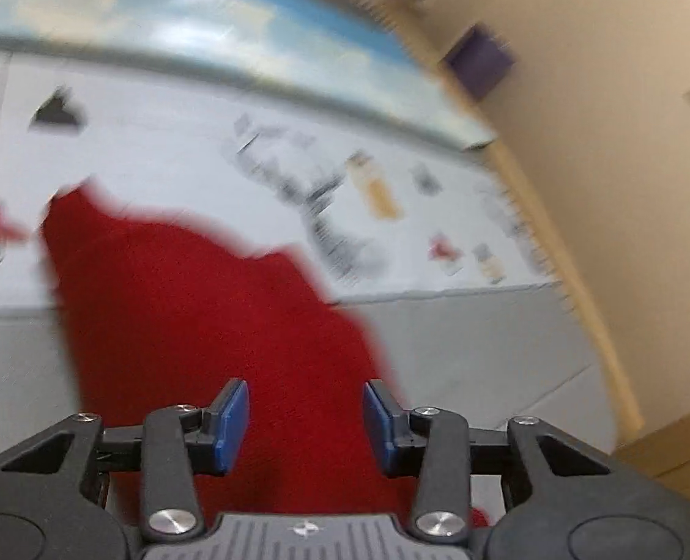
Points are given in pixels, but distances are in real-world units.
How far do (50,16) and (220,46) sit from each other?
0.27 meters

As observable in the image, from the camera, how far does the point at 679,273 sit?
3.528 ft

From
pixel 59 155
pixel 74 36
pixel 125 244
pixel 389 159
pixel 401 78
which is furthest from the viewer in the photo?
pixel 401 78

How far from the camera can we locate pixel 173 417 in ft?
0.31

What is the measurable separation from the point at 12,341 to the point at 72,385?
5.3 cm

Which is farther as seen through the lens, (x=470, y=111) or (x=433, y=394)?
(x=470, y=111)

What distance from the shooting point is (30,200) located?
0.31 meters

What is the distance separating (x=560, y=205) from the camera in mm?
1324

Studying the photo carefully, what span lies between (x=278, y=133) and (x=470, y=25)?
1181 mm

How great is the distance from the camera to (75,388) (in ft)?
0.85

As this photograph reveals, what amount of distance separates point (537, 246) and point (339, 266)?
0.68 meters

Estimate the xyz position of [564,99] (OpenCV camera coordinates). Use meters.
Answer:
(0.724, -0.580, 1.276)

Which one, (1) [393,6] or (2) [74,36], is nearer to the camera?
(2) [74,36]

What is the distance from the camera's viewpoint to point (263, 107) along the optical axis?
0.60 meters

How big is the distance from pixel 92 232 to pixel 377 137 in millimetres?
597

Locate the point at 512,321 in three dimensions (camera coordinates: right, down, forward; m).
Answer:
(0.277, 0.067, 0.714)

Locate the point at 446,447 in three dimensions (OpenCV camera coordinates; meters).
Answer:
(0.021, 0.034, 0.087)

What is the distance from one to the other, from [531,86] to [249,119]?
1.18 metres

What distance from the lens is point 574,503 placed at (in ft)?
0.20

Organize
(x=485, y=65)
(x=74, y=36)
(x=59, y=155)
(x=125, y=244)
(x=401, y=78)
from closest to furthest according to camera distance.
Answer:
(x=125, y=244)
(x=59, y=155)
(x=74, y=36)
(x=401, y=78)
(x=485, y=65)

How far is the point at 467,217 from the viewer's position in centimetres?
81.9

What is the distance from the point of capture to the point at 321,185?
578 millimetres

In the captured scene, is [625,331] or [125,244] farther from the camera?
[625,331]
